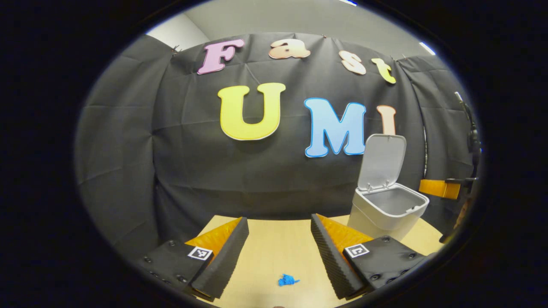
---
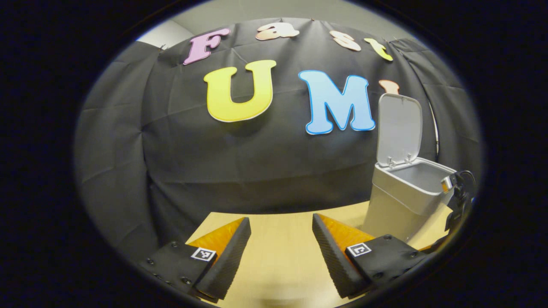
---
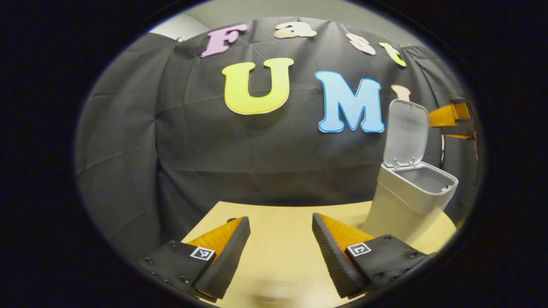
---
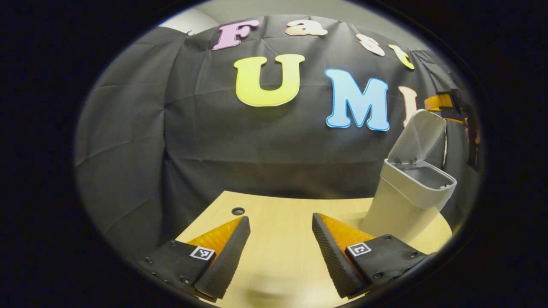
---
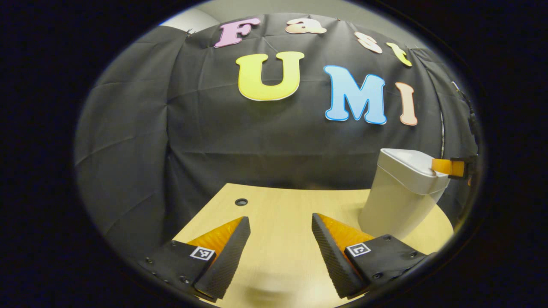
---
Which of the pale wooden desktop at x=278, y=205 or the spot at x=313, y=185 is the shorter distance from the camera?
Of the pale wooden desktop at x=278, y=205 and the spot at x=313, y=185, the one in front from the camera's view is the pale wooden desktop at x=278, y=205.
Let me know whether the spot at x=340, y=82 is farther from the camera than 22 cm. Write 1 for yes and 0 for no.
1
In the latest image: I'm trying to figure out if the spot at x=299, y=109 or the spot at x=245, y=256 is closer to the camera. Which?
Comparing the spot at x=299, y=109 and the spot at x=245, y=256, the smaller distance from the camera belongs to the spot at x=245, y=256.
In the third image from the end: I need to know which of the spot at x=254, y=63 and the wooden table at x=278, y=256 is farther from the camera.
For the spot at x=254, y=63 versus the wooden table at x=278, y=256, the deeper object is the spot at x=254, y=63.
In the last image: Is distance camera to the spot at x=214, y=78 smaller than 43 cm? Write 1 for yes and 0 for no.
0
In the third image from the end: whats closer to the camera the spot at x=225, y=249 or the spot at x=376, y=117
Depth-wise, of the spot at x=225, y=249 and the spot at x=376, y=117, the nearer is the spot at x=225, y=249.
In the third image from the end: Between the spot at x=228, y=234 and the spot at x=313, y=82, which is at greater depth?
Comparing the spot at x=228, y=234 with the spot at x=313, y=82, the object at greater depth is the spot at x=313, y=82.
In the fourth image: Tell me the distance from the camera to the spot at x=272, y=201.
The spot at x=272, y=201 has a depth from the camera of 62.0 cm.
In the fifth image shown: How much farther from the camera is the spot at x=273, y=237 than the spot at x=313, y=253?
The difference in camera distance, the spot at x=273, y=237 minus the spot at x=313, y=253, is 7.8 cm.
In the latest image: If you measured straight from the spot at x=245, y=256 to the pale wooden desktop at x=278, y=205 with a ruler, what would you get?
The direct distance between the spot at x=245, y=256 and the pale wooden desktop at x=278, y=205 works out to 28.9 cm.
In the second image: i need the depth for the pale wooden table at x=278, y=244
From the look of it, the pale wooden table at x=278, y=244 is 38.4 cm from the camera.
